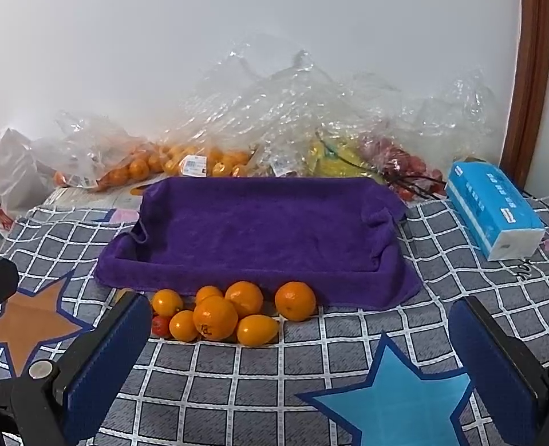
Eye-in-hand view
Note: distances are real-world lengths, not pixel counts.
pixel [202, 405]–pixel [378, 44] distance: 609 millimetres
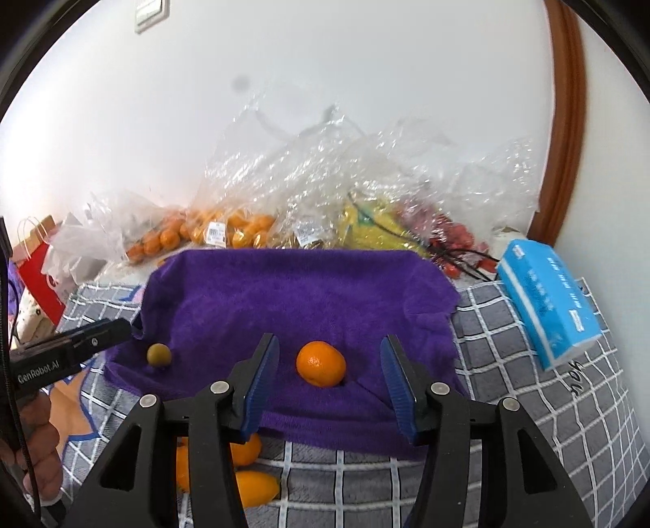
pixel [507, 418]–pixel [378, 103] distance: 420 millimetres
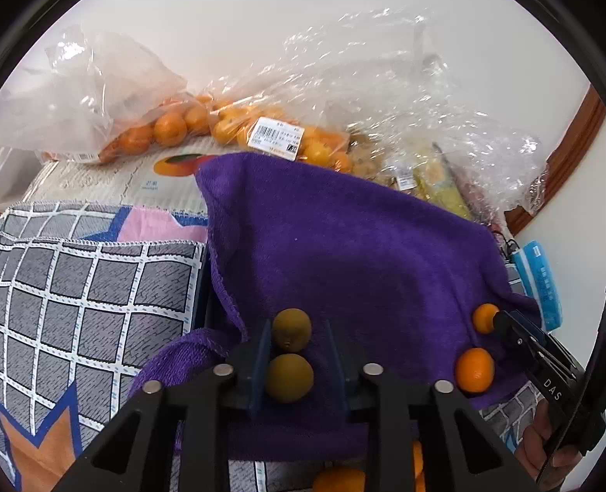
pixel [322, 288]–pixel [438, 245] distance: 166 millimetres
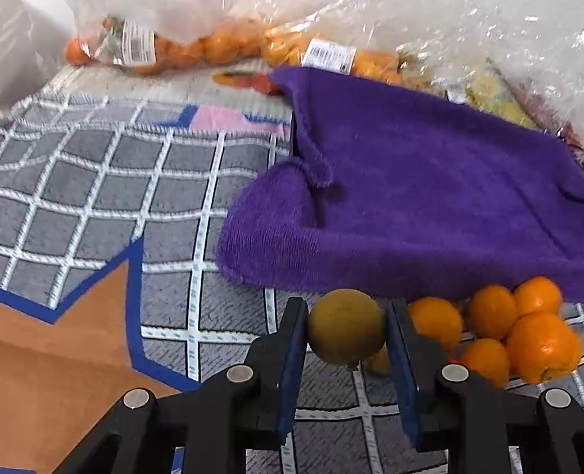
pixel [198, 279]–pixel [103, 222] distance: 80 millimetres
